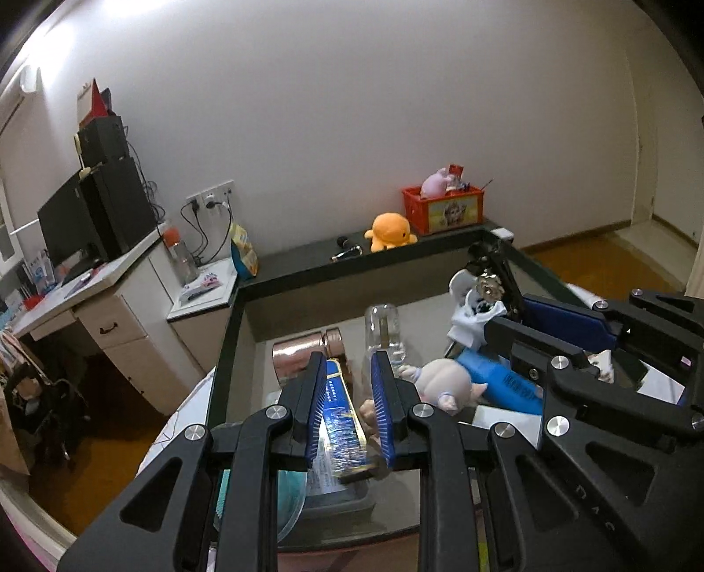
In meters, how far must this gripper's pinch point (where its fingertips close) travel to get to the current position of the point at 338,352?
0.051

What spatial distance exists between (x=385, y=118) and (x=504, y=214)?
877 millimetres

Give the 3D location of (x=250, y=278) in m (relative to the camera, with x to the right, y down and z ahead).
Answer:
(-0.392, -0.046, 1.070)

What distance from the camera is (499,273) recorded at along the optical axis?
0.115m

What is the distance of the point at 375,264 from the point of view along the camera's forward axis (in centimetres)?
26.8

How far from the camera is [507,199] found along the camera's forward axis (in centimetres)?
128.7

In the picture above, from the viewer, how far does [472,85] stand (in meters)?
0.932

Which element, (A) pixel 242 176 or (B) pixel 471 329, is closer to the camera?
(B) pixel 471 329

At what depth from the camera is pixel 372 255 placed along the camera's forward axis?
0.266 metres

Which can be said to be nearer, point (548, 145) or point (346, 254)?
point (346, 254)

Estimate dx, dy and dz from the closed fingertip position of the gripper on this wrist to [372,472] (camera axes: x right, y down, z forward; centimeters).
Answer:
(1.3, 5.3, -2.2)

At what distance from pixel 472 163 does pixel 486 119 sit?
0.884 ft

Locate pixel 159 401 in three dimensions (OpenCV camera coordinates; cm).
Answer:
(-82.9, 50.1, 92.4)

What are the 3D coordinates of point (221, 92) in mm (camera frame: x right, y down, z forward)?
(-509, -813, 808)

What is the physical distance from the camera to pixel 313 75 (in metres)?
0.847

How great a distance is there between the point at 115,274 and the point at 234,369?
79.3 cm

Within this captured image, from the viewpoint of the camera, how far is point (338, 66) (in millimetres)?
839

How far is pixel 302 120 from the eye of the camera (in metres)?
0.951

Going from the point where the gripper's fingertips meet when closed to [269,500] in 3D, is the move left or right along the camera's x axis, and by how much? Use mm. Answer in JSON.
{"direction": "left", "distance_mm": 17}

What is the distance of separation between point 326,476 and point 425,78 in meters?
1.366

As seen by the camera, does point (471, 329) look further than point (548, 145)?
No

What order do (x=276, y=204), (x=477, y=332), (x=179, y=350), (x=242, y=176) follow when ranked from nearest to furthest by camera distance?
(x=477, y=332) → (x=179, y=350) → (x=242, y=176) → (x=276, y=204)

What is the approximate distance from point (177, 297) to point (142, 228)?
0.336 meters

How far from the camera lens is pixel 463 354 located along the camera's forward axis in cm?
18.5

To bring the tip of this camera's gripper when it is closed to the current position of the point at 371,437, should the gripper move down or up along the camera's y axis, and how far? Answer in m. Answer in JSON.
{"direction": "down", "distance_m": 0.042}

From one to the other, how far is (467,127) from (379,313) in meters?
1.306

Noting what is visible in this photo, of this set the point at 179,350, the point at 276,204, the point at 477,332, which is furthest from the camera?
the point at 276,204
